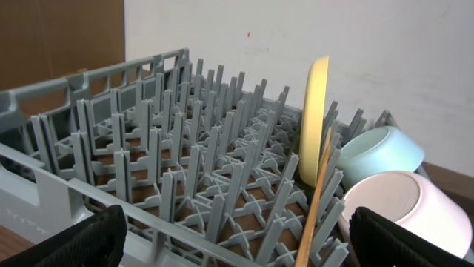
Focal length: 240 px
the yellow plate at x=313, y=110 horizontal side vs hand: Right.
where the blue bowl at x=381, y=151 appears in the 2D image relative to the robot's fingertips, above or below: Above.
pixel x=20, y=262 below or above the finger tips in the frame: Below.
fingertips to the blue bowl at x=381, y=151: 27.6 centimeters.
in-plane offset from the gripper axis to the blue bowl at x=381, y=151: 18.1 centimeters right, 8.2 centimeters down.
